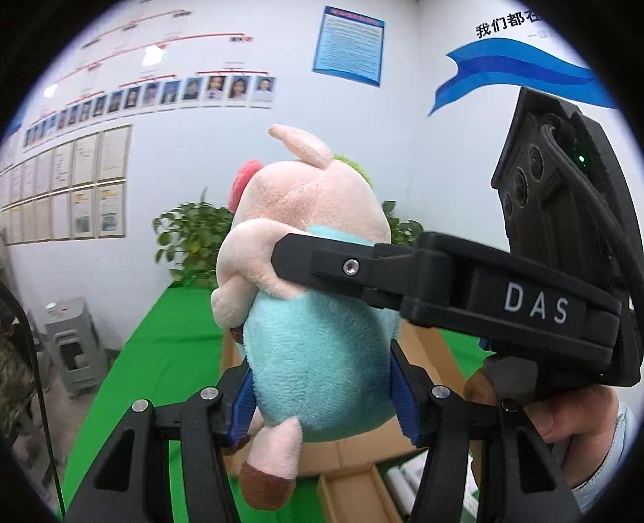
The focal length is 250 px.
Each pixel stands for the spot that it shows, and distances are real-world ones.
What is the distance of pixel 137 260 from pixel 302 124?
1.162 metres

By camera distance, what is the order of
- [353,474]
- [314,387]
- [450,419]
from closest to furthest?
[450,419], [314,387], [353,474]

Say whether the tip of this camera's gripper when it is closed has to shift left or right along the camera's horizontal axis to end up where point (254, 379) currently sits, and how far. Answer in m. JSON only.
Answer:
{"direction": "left", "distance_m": 0.029}

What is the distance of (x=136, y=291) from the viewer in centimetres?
115.8

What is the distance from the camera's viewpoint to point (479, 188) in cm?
81.4

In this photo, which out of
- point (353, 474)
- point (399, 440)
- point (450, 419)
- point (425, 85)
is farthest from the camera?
point (425, 85)

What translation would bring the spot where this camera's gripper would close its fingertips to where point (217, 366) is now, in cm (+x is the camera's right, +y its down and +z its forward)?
(-23.6, 16.0, 35.7)

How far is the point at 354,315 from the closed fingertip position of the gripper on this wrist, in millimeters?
39

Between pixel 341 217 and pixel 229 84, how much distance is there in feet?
4.459

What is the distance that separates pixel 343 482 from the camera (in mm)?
246

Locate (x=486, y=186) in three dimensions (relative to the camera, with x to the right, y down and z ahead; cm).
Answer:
(64.1, -36.6, 77.5)

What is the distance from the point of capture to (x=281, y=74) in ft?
3.120

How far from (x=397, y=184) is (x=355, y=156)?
0.977 ft

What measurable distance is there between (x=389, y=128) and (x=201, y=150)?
3.328 feet

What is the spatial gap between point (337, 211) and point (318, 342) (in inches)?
2.25

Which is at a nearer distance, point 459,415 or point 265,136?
point 459,415

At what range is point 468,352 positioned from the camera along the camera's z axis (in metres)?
0.637

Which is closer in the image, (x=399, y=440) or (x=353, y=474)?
(x=353, y=474)

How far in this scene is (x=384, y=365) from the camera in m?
0.105

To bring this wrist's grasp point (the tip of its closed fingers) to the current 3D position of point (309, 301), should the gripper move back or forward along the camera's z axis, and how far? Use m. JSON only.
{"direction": "back", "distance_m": 0.032}

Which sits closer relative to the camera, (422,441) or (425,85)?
(422,441)

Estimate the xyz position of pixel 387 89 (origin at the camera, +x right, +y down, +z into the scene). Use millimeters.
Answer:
(360, -1082, 1073)

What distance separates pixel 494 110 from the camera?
63.1 centimetres

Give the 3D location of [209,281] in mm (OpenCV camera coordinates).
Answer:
(-440, 10, 876)

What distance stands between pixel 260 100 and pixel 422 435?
4.514ft

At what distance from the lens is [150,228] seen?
107.7cm

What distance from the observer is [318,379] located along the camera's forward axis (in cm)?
9.6
